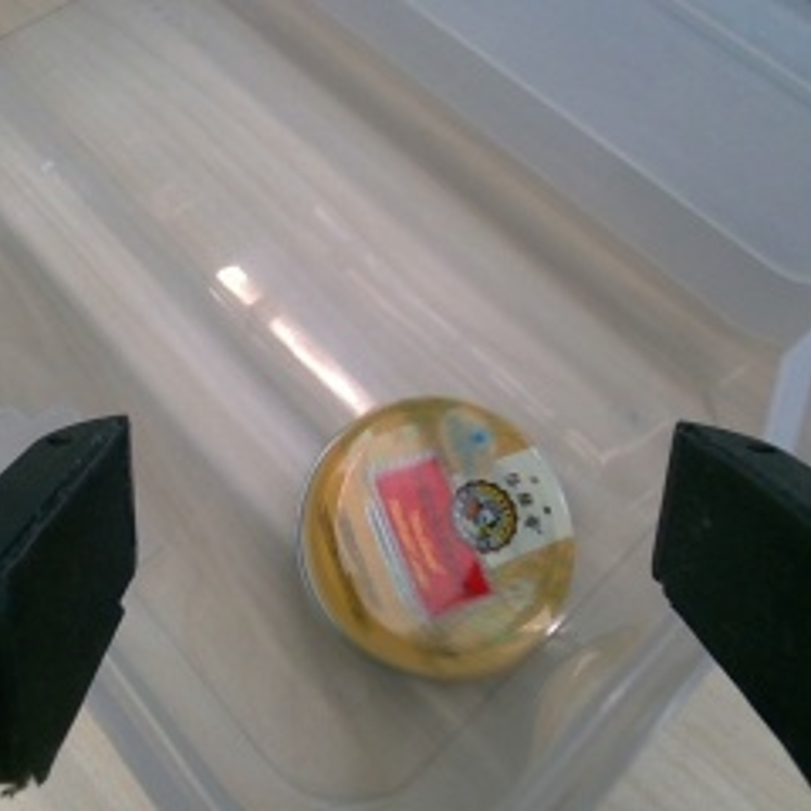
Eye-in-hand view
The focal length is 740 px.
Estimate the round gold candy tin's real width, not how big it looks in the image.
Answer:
Measured across, the round gold candy tin comes to 69 mm.
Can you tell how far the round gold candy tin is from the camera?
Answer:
The distance between the lens and the round gold candy tin is 189 mm.
